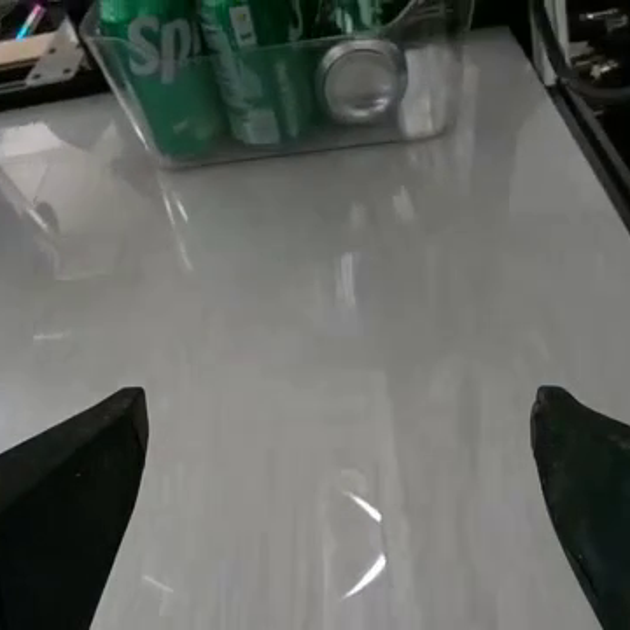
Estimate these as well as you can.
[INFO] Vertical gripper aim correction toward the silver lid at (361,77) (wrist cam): Up.
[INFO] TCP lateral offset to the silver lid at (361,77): Right: 3.5 cm.
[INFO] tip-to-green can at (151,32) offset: Left: 9.7 cm, up: 10.4 cm, forward: 29.3 cm.
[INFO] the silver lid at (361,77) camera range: 36.3 cm.
